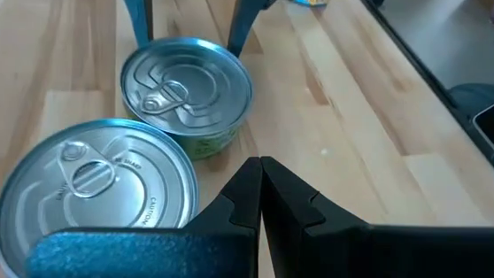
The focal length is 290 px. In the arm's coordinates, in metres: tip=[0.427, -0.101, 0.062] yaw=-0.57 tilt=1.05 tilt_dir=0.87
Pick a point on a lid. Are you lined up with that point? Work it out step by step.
Lid: at (186, 84)
Going straight down, the gripper lands at: (226, 233)
Offset right in the image: about -0.033 m
Offset up in the image: about 0.063 m
Image right, in the arm's axes = (cos(yaw), sin(yaw)) = (cos(-0.57), sin(-0.57)) = (0.842, -0.540)
Image up, in the arm's axes = (-sin(yaw), cos(yaw)) = (0.540, 0.842)
Move = offset right * image right + offset up * image up = -0.033 * (0.842, -0.540) + 0.063 * (0.540, 0.842) = (0.006, 0.071) m
Target = tip + move = (0.427, -0.101) + (0.006, 0.071) = (0.433, -0.030) m
Distance to move = sqrt(0.006^2 + 0.071^2) = 0.071 m
Lined up (within 0.02 m)? 0.071 >= 0.02, so no
